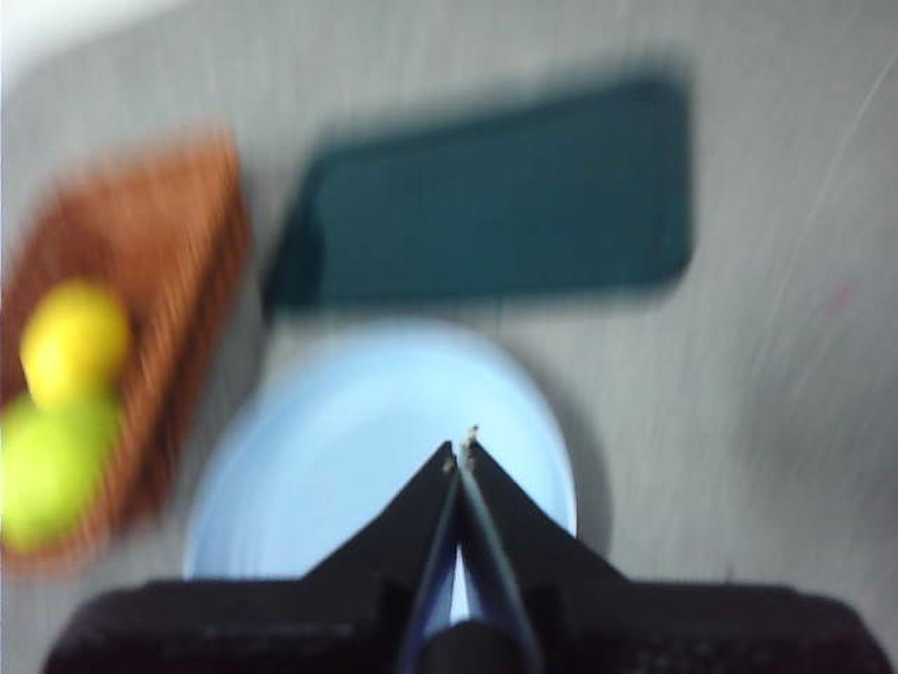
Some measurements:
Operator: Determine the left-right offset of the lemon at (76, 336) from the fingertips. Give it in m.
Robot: left 0.234
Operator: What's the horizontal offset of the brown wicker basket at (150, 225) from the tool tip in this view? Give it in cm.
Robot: left 23.3
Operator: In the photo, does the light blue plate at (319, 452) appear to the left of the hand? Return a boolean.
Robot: True
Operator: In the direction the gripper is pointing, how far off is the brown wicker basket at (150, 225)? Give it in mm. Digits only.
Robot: 373
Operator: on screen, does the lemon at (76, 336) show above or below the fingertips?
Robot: Above
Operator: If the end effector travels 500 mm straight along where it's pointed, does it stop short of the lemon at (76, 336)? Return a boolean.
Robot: False
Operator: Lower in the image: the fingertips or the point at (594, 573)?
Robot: The point at (594, 573)
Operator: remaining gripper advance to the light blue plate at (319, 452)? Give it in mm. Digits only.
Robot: 192
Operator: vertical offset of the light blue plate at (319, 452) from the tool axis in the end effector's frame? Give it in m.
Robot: down 0.111
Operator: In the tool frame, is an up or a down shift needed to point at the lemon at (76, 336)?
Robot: down
